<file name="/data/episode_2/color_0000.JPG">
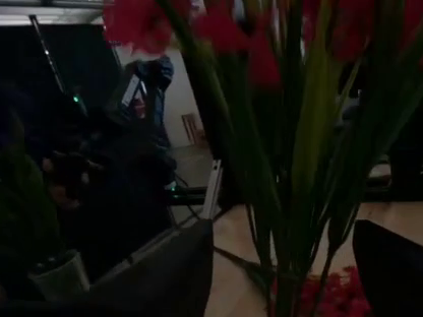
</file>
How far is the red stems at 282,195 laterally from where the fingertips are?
0.001 metres to the left.
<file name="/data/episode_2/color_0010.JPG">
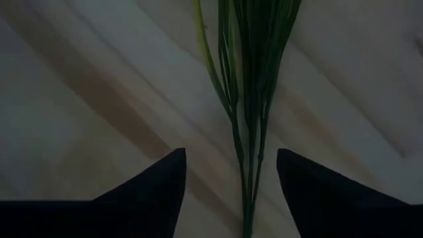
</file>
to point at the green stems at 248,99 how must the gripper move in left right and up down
0.014 metres to the right; 0.015 metres up.
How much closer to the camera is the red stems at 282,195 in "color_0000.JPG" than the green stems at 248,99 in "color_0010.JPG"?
0.041 metres.
